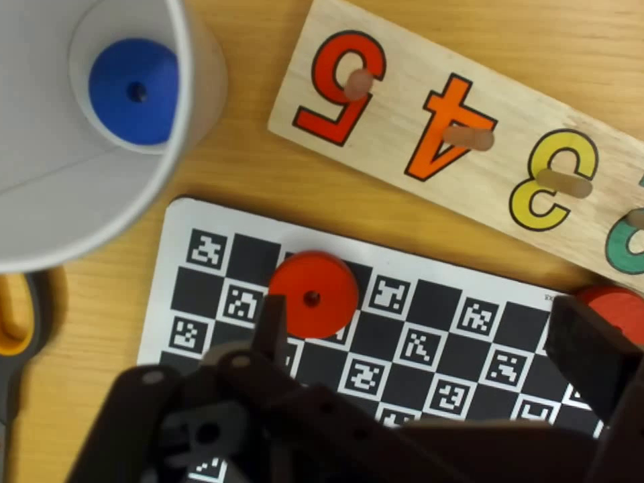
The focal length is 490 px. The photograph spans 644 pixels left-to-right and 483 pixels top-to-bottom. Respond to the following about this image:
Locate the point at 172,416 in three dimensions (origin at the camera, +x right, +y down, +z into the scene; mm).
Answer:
(-30, 36, 100)

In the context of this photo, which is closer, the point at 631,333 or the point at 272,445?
the point at 272,445

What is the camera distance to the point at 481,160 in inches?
7.53

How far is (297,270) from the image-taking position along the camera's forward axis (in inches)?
7.86

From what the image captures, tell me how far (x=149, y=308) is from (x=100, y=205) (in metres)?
0.09

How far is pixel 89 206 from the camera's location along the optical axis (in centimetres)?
13.5

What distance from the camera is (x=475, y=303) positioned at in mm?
213

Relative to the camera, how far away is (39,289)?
0.22m

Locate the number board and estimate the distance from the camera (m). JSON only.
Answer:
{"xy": [505, 157], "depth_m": 0.191}

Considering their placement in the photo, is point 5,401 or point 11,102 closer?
point 11,102

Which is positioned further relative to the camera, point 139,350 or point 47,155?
point 139,350

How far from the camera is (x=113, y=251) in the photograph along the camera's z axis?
0.717ft

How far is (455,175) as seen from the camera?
193 mm

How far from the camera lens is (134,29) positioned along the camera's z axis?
186 millimetres

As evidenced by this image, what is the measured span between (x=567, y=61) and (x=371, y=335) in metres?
0.14

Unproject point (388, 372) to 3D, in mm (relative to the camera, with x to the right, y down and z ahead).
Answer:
(30, 59, 220)

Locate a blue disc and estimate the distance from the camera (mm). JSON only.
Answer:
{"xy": [119, 94], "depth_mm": 183}

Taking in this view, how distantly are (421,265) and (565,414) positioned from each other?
9.8cm

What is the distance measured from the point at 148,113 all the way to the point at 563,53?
159 mm
